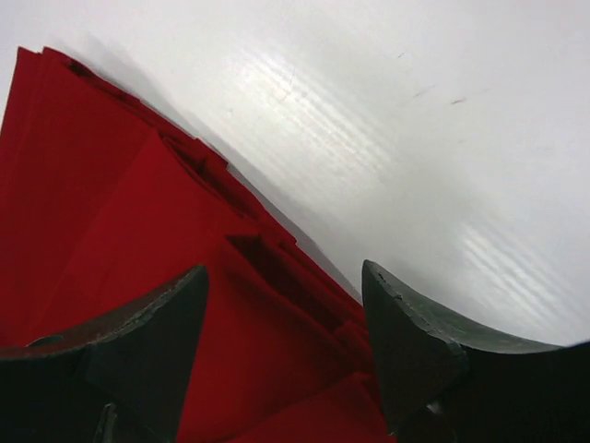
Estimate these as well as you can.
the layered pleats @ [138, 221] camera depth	214 millimetres
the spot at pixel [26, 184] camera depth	243 millimetres
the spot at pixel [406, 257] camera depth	195 millimetres
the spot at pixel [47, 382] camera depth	54 millimetres
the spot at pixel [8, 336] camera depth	261 millimetres
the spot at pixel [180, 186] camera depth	203 millimetres
